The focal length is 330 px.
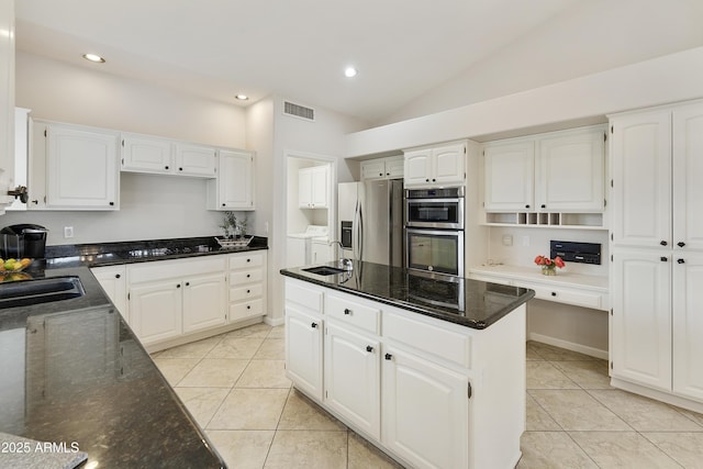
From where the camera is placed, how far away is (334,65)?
360 cm

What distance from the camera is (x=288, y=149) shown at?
410 centimetres

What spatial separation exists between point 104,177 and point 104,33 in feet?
4.10

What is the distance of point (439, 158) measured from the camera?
143 inches

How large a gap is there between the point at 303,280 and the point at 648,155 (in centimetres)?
270

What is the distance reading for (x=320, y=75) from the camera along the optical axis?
12.3 feet

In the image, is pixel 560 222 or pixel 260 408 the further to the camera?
pixel 560 222

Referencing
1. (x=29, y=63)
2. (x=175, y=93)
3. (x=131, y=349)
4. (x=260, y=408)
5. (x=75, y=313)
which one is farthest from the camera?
(x=175, y=93)

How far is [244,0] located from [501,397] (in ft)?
10.7

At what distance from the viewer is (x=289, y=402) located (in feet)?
8.03

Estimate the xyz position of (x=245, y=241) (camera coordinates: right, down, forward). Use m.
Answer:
(-1.37, 0.09, 4.23)

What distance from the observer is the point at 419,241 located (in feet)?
12.7

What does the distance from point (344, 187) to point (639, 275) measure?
126 inches

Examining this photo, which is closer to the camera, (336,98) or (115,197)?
(115,197)

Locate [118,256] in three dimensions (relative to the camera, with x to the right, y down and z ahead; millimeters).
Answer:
(-2359, 222, 3303)

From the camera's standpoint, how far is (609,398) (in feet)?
8.27

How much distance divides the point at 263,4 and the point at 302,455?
10.8 feet

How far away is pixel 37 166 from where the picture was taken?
282 centimetres

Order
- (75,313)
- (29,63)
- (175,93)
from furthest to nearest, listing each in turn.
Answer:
(175,93) > (29,63) > (75,313)

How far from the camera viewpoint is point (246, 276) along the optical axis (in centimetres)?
391

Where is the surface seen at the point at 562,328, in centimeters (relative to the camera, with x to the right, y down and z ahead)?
(223, 100, 345)

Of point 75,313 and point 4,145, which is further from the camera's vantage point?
point 75,313

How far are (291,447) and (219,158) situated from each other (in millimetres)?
3188
